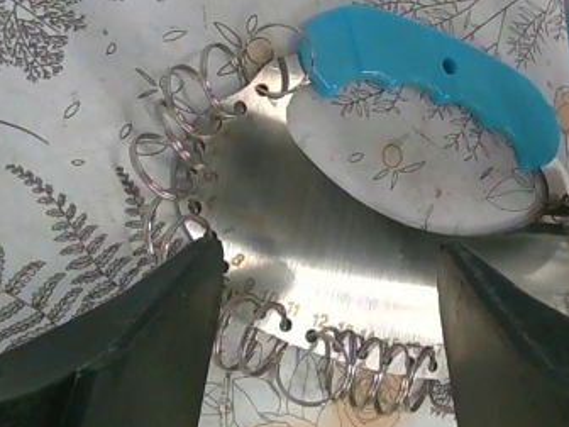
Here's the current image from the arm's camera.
[request] The point at (332, 316) or the point at (497, 131), which one's closer?
[reply] the point at (332, 316)
[request] The point at (295, 205) — depth (inches)?
[reply] 8.3 inches
[request] Tell me if the point at (408, 332) is beyond 14 inches from the camera.
[reply] no
[request] Camera distance of the point at (393, 341) (inches)?
[reply] 8.7 inches
[request] Between the point at (63, 33) and the point at (532, 200), how far is it (inches)?
[reply] 7.0 inches
